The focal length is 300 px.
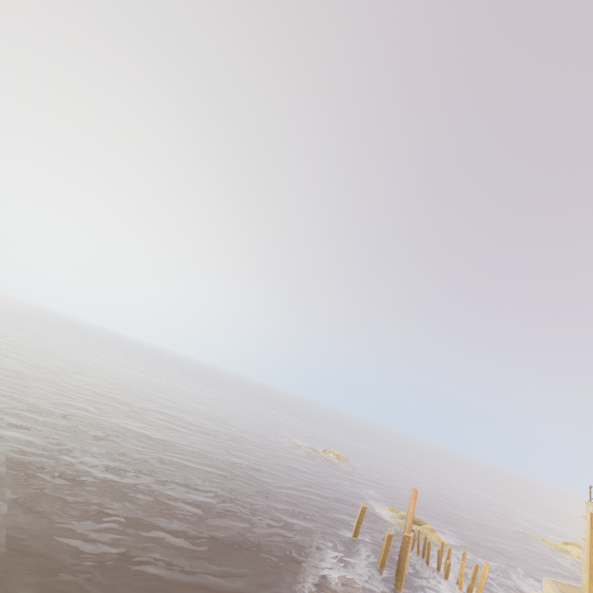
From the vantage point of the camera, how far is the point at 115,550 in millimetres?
13891

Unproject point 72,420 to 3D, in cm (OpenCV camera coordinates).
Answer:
(-2187, 1209, 2898)

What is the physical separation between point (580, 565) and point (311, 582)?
155 feet

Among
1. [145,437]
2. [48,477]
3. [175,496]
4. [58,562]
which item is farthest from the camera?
[145,437]

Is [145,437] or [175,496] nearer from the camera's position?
[175,496]

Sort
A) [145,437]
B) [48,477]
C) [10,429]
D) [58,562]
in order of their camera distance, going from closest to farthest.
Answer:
[58,562]
[48,477]
[10,429]
[145,437]

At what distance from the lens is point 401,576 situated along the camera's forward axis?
17391 millimetres

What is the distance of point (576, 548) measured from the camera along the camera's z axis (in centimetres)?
4281

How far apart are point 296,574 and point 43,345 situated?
8537cm

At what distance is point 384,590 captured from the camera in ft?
60.4

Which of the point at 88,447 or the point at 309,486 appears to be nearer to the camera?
the point at 88,447

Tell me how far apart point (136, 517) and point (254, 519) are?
851 centimetres

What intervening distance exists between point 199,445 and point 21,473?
20006 mm

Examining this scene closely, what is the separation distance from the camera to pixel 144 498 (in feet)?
63.6

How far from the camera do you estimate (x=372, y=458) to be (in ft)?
255

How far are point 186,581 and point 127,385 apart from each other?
5294 centimetres

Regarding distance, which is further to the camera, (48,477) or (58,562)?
(48,477)

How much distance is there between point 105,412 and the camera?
35188 mm

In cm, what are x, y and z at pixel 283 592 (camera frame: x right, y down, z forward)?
(-64, 1504, 1506)

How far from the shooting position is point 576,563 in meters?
39.3

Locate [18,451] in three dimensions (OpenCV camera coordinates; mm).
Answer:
(-18426, 10305, 19688)

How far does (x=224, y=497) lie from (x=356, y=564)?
35.0 ft

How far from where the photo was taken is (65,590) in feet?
36.2
